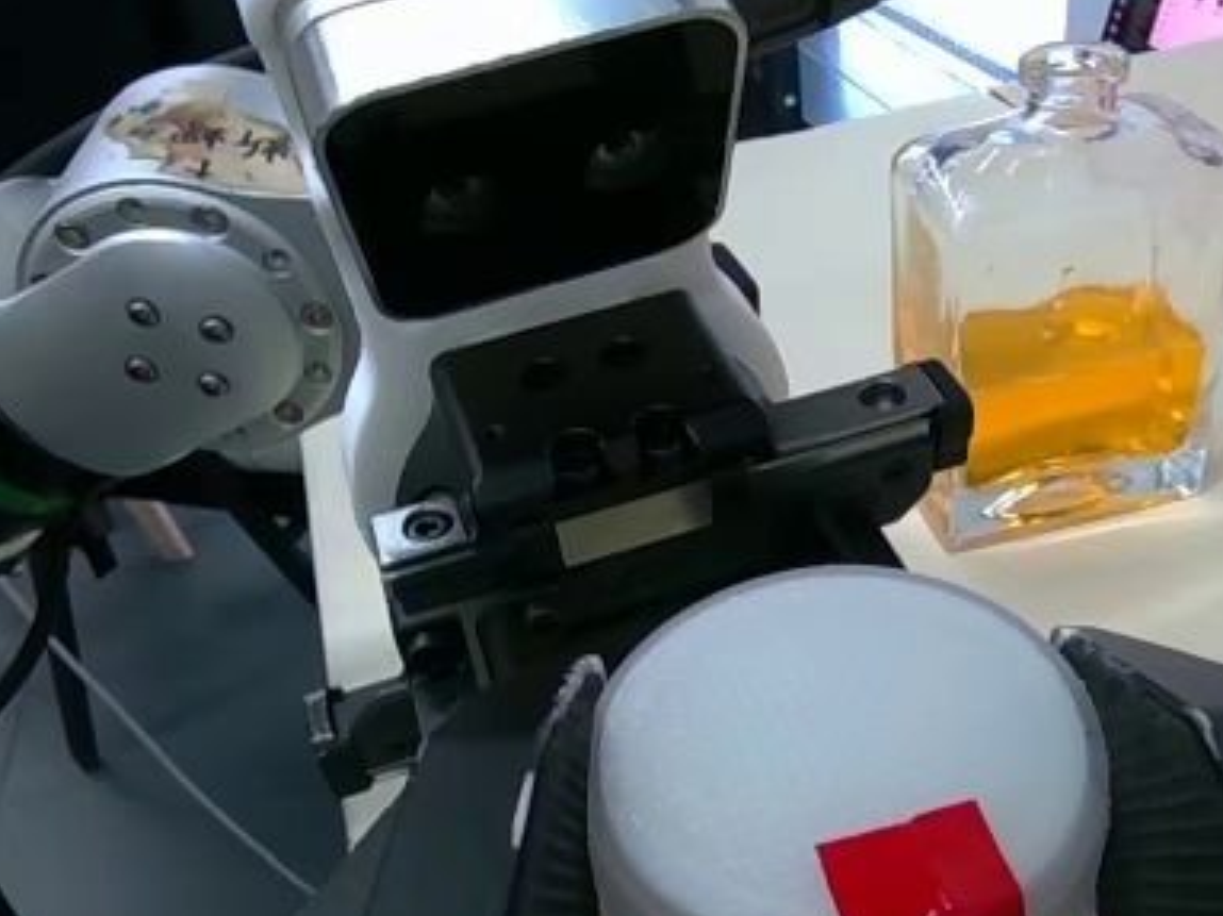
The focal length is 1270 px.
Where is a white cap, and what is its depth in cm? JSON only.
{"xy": [850, 777], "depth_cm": 8.3}
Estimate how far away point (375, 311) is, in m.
0.141
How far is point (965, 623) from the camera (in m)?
0.093
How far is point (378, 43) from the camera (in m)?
0.106
